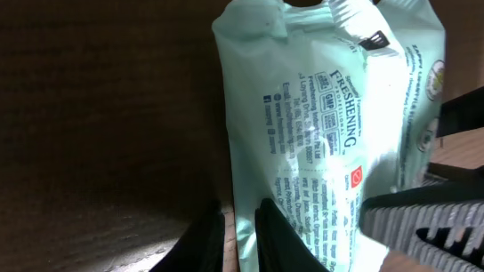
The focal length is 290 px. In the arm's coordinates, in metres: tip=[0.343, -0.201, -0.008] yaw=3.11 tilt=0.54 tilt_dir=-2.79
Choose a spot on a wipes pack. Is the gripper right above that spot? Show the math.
Wipes pack: pixel (318, 76)
Where the gripper would land: (235, 214)
Gap right in the image ≈ 0.017 m
Gap up in the image ≈ 0.047 m
Image right, in the arm's axes = (cos(yaw), sin(yaw)) = (cos(3.11), sin(3.11)) = (-1.000, 0.032)
Image up, in the arm's axes = (-sin(yaw), cos(yaw)) = (-0.032, -1.000)
Move = gap right × image right + gap up × image up = 0.017 × (-1.000, 0.032) + 0.047 × (-0.032, -1.000) = (-0.019, -0.046) m
Goal = tip + move = (0.343, -0.201) + (-0.019, -0.046) = (0.324, -0.247) m
Length of the move = √((-0.019)² + (-0.046)²) = 0.050 m
Lined up (within 0.02 m)? 0.050 ≥ 0.02, so no
